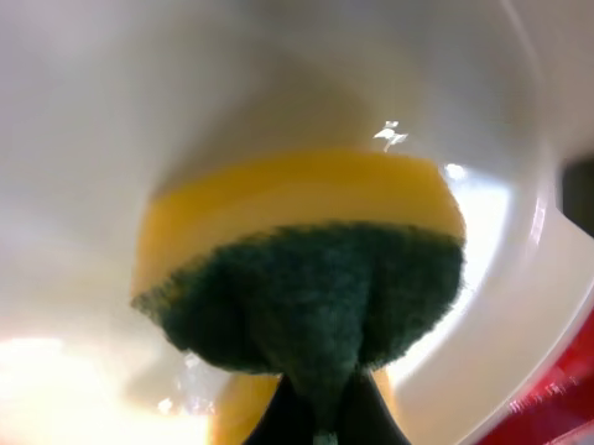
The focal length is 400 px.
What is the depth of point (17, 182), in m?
0.071
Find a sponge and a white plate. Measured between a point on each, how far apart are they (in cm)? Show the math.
Sponge: at (302, 247), depth ≈ 6.6 cm
White plate: at (99, 93), depth ≈ 6.7 cm
Gap in the image plane ≈ 4.3 cm
Depth gap = 6.7 - 6.6 = 0.1 cm
Total distance = √(gap in the image plane² + depth gap²) = √(4.3² + 0.1²) = 4.3 cm
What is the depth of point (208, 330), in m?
0.073
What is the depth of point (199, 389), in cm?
10.1
